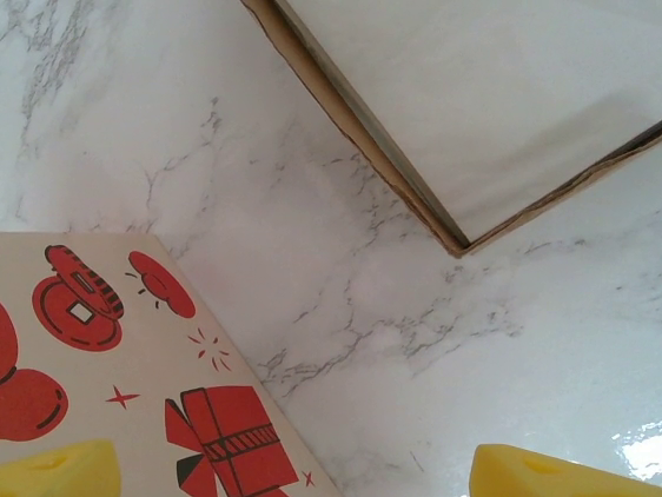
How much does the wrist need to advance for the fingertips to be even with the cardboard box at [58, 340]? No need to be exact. About 6 centimetres.
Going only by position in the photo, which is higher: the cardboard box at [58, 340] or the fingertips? In the photo, the cardboard box at [58, 340] appears higher than the fingertips.
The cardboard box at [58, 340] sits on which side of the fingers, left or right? For the cardboard box at [58, 340], it's left.
